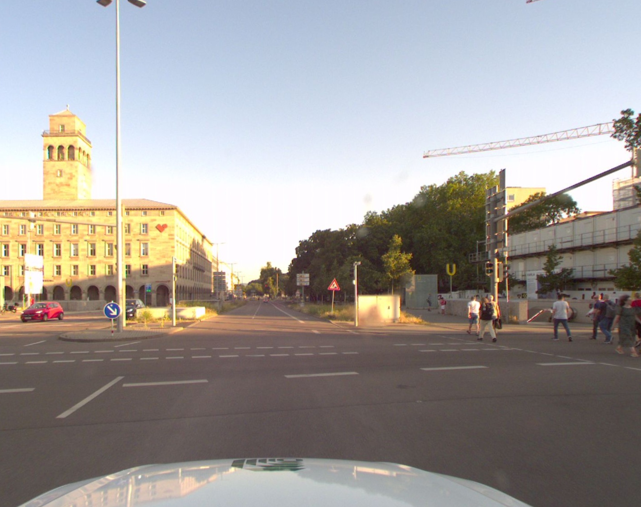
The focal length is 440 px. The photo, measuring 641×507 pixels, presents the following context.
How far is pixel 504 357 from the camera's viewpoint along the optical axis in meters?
12.0

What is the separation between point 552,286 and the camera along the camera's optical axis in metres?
41.5

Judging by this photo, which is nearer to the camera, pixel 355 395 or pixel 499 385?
pixel 355 395

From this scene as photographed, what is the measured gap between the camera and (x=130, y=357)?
11.1 meters

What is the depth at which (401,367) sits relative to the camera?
390 inches

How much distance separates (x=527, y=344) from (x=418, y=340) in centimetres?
366

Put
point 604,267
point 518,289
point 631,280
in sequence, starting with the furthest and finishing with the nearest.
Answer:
point 518,289, point 604,267, point 631,280

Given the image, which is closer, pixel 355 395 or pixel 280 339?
pixel 355 395

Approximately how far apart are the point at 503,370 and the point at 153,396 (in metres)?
7.14

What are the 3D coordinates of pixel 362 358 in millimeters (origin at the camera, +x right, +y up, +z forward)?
(1018, -2725, 11520)

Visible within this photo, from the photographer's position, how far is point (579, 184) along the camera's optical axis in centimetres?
1689

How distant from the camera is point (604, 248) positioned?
41.5 metres

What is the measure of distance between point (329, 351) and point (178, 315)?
1563 centimetres

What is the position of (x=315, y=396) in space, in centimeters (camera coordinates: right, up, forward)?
(-12, -223, 676)

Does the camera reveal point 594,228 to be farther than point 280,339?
Yes

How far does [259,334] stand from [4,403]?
13525mm

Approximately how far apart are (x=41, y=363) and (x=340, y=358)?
7.73 m

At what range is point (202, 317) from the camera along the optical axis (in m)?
27.5

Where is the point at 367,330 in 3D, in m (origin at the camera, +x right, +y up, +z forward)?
(2.28, -4.05, 23.32)

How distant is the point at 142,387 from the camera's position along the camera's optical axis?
288 inches

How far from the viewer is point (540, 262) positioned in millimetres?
49601

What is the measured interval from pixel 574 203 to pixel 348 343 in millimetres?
81837

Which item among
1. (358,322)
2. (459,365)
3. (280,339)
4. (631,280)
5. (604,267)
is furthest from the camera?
(604,267)
